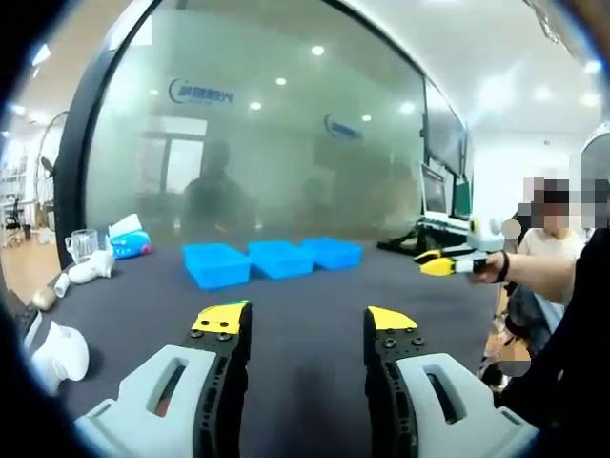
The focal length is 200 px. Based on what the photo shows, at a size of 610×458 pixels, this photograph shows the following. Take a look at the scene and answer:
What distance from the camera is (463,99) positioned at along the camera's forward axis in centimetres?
137.2

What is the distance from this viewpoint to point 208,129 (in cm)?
55.2

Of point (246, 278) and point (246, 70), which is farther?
point (246, 70)

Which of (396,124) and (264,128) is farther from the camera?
(396,124)

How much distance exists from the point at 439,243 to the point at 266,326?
2.470ft

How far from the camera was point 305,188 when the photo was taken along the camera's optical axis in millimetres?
786

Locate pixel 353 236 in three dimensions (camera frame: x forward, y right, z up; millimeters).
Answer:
(961, 201, -58)

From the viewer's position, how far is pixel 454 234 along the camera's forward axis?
647 mm

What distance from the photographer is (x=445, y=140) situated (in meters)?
0.74

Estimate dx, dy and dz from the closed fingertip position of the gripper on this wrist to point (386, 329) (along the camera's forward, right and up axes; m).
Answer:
(-0.049, 0.035, 0.004)

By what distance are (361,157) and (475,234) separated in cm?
72.4

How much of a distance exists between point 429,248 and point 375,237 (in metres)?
0.35

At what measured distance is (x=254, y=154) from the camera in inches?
25.77

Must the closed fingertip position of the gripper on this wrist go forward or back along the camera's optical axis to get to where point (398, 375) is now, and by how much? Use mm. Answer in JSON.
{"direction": "back", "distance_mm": 76}

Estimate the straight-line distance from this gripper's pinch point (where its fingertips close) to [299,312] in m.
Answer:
0.23

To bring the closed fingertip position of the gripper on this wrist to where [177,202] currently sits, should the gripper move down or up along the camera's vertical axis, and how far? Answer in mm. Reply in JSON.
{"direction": "up", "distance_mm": 117}

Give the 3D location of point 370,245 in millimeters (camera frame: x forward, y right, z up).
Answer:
(946, 284, -104)

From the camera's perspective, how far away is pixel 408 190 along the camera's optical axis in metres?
1.21

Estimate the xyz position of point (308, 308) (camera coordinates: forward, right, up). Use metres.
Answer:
(0.339, -0.006, -0.151)

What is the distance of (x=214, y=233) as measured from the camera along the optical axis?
613mm

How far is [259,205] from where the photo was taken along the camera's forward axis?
2.268 ft

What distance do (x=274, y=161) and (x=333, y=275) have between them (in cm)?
44.4

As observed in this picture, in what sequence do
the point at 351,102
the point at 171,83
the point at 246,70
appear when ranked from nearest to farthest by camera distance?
1. the point at 171,83
2. the point at 246,70
3. the point at 351,102

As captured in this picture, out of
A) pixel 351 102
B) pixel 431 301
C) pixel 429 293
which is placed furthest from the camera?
pixel 351 102

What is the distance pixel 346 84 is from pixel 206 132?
712 millimetres

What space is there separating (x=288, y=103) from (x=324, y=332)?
2.533 ft

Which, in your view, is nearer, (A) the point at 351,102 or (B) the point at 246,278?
(B) the point at 246,278
